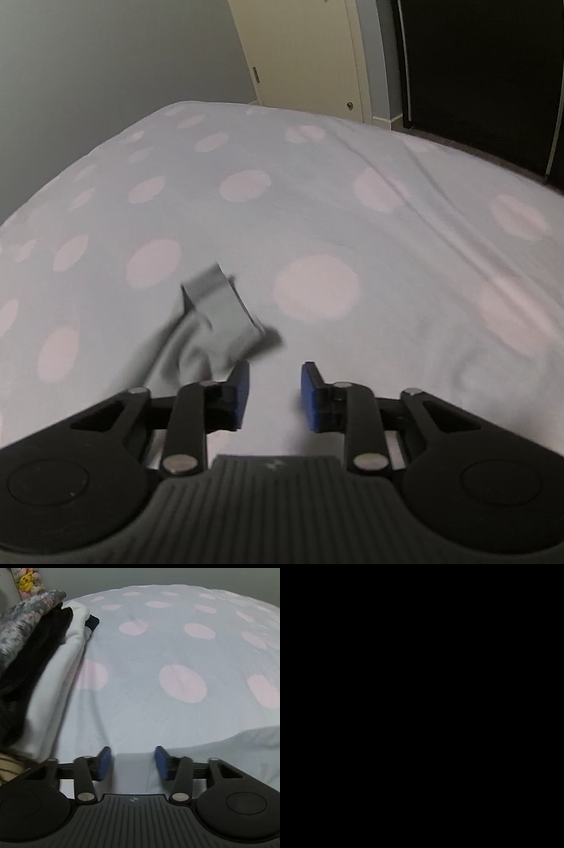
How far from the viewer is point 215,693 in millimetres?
214

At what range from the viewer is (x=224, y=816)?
0.141ft

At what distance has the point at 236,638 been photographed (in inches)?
11.61

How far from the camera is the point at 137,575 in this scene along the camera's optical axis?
104.9 cm

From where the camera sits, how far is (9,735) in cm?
10.9

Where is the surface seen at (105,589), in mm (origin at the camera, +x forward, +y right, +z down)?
(1180, -310, -1115)

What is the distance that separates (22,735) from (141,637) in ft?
0.908

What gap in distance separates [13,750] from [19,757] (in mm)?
11

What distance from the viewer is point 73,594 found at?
1.205 m

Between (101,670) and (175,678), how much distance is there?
12.1 centimetres

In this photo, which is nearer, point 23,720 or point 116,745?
point 23,720

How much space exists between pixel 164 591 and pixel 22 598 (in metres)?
1.535

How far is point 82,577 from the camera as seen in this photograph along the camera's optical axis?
105.6cm

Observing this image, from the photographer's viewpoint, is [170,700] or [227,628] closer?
[170,700]

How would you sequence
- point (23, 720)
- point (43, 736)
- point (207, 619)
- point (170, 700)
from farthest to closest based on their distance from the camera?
point (207, 619) → point (170, 700) → point (43, 736) → point (23, 720)

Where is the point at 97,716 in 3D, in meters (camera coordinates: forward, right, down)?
(0.206, -0.056, 0.011)

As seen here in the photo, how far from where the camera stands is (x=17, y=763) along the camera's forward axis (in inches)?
4.88

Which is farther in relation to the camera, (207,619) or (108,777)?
(207,619)

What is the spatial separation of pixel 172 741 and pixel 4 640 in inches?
8.58

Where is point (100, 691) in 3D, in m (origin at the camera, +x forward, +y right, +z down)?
(0.230, -0.057, -0.024)

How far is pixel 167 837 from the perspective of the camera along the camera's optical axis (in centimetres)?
3.9

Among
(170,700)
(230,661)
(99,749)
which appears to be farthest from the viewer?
(230,661)

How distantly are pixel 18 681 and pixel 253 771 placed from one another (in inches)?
11.31
